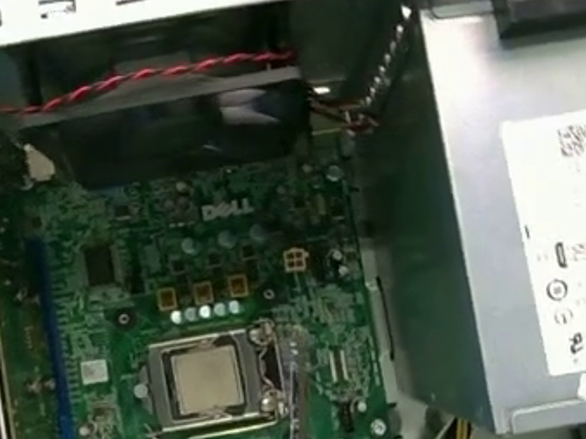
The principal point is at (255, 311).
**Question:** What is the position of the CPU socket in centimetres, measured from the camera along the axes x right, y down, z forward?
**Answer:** (-2.2, 3.5, 34.3)

